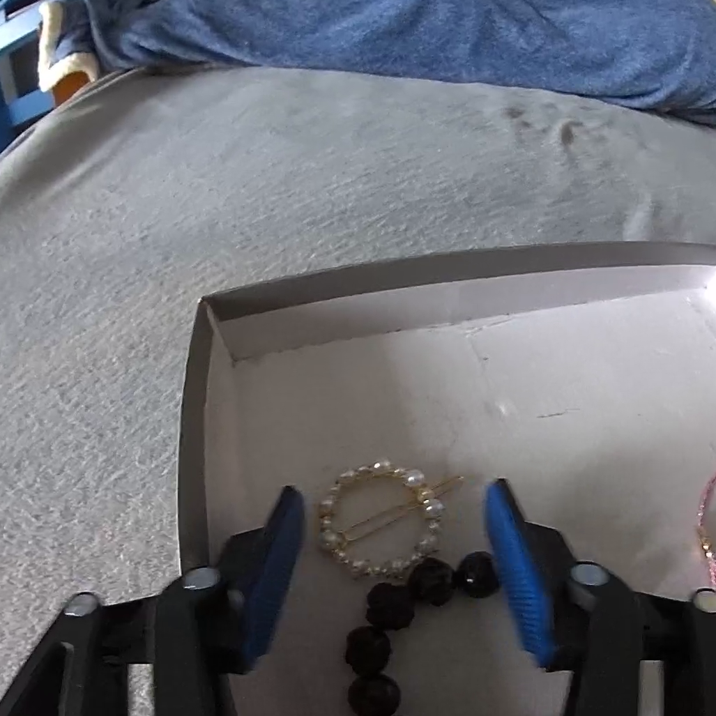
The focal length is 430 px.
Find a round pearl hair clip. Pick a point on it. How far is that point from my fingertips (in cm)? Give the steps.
Where the fingertips would meet: pixel (396, 500), depth: about 13.1 cm
Round pearl hair clip: pixel (425, 498), depth: about 13.5 cm
Forward = object depth - fingertip depth = 13.5 - 13.1 = 0.4 cm
Right of the fingertips: about 0.9 cm
Down from the fingertips: about 0.1 cm
Straight-line distance = sqrt(forward^2 + right^2 + down^2) = sqrt(0.4^2 + 0.9^2 + 0.1^2) = 1.0 cm
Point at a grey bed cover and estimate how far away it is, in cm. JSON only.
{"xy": [363, 164], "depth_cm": 28.0}
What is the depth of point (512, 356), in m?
0.179
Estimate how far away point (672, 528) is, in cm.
13.5
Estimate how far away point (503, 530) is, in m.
0.098
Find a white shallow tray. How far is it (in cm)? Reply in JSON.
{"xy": [596, 388], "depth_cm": 17.2}
